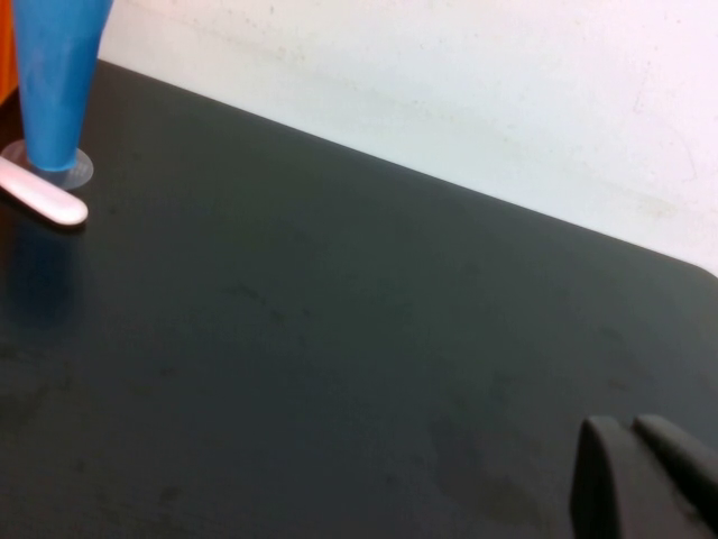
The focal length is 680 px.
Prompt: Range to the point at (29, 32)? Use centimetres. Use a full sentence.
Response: From the viewpoint of this photo, the point at (29, 32) is 36.6 centimetres away.

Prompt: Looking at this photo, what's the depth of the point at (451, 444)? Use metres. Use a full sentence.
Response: The estimated depth of the point at (451, 444) from the camera is 0.415 metres.

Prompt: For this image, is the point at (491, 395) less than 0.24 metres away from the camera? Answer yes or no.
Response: no

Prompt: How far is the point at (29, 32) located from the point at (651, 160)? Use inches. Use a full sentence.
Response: The 3D distance between the point at (29, 32) and the point at (651, 160) comes to 21.7 inches.

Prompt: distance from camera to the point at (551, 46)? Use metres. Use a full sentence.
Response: The point at (551, 46) lies at roughly 0.594 metres from the camera.

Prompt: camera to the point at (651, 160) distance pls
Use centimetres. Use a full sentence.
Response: The z-distance from the camera to the point at (651, 160) is 66.8 centimetres.

